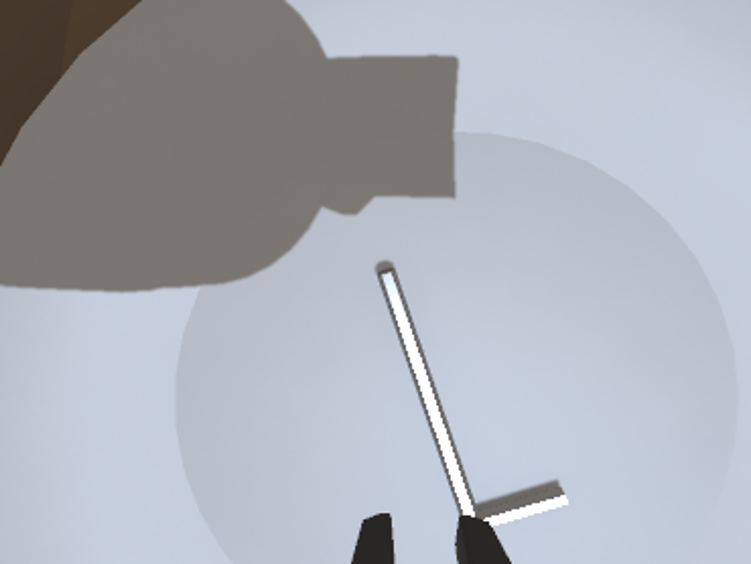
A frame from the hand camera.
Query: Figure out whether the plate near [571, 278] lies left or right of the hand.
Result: Confirmed: right.
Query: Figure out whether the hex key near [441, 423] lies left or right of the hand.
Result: Confirmed: right.
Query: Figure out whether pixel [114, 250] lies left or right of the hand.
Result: Confirmed: left.
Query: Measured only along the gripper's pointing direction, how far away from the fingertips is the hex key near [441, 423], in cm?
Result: 6.6 cm ahead.
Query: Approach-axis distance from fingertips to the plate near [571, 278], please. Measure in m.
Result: Looks like 0.084 m.
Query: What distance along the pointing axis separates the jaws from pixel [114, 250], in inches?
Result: 3.2 in forward.
